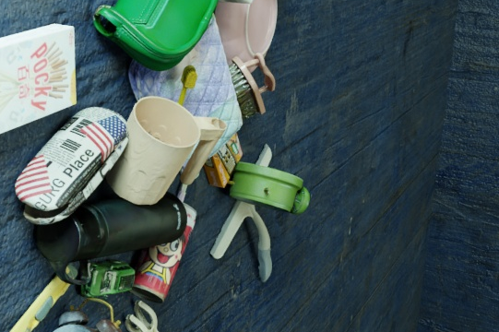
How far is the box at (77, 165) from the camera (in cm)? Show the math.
Opposite edges: (118, 113), (25, 218)
Actual span across the line of sight ≈ 15.0 cm
Span in the image = √((118 - 25)² + (218 - 113)²) = 140 px
Focal length ≈ 850 px
Distance = focal length · actual span / span in the image = 850 · 15.0 / 140 = 91.1 cm
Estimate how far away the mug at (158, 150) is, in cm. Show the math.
Opposite edges: (174, 101), (132, 203)
Actual span across the line of sight ≈ 13.2 cm
Span in the image = √((174 - 132)² + (203 - 101)²) = 110 px
Distance = focal length · actual span / span in the image = 850 · 13.2 / 110 = 102.0 cm
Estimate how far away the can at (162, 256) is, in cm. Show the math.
Opposite edges: (185, 203), (146, 300)
Actual span across the line of sight ≈ 14.2 cm
Span in the image = √((185 - 146)² + (300 - 203)²) = 105 px
Distance = focal length · actual span / span in the image = 850 · 14.2 / 105 = 115.0 cm
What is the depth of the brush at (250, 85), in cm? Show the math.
Opposite edges: (235, 56), (250, 117)
Actual span across the line of sight ≈ 9.2 cm
Span in the image = √((250 - 235)² + (117 - 56)²) = 63 px
Distance = focal length · actual span / span in the image = 850 · 9.2 / 63 = 124.1 cm
